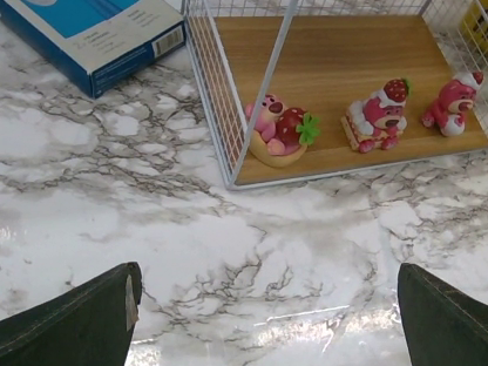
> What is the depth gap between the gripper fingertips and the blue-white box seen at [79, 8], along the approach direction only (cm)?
32
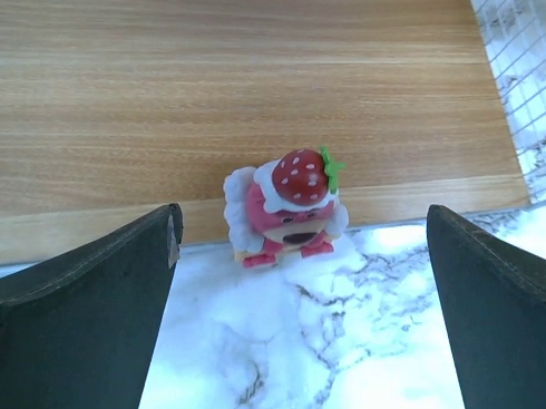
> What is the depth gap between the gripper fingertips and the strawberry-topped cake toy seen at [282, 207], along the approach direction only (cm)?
1
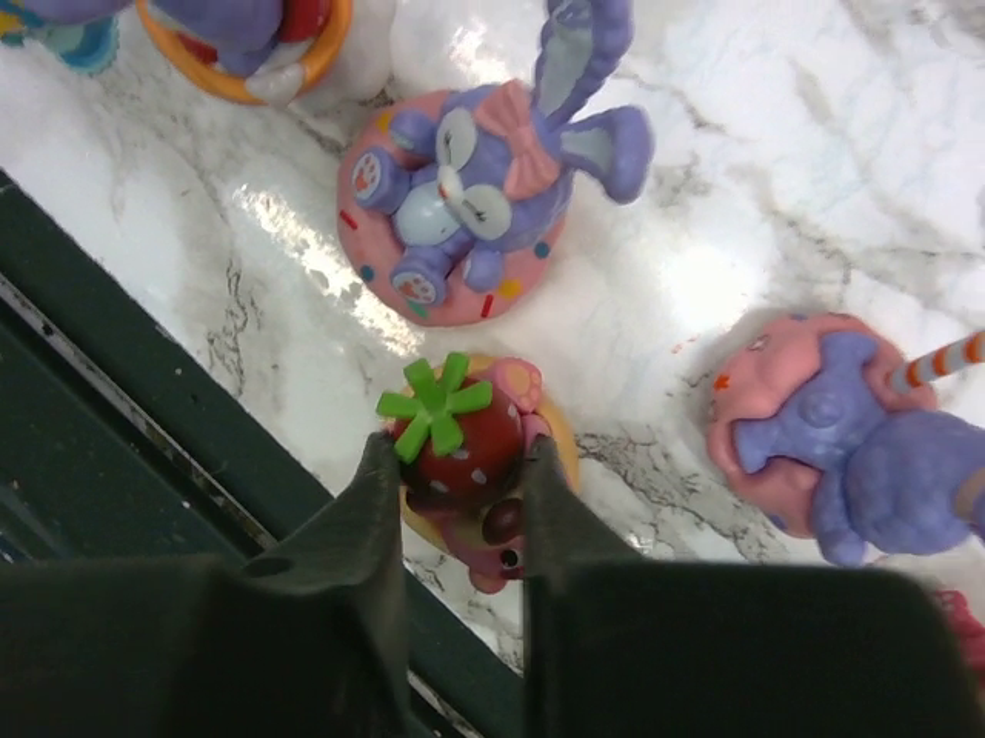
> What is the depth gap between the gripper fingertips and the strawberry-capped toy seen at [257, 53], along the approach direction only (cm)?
5
